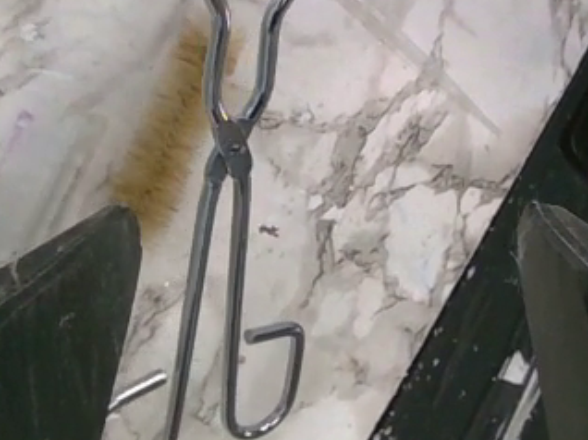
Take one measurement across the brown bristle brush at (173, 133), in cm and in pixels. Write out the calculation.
True size ~ 2.6 cm
Opposite edges: (141, 118), (201, 147)
Size in the image = sqrt((201 - 141)**2 + (147 - 118)**2) = 67 px
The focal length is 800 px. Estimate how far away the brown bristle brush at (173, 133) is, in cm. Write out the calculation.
Distance from the camera = focal length * true size / size in the image = 800 * 2.6 / 67 = 31.0 cm
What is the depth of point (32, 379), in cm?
9.9
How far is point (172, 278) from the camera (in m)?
0.309
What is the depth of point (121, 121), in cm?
31.0
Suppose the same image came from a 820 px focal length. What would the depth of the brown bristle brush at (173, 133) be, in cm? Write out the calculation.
Distance from the camera = focal length * true size / size in the image = 820 * 2.6 / 67 = 31.8 cm
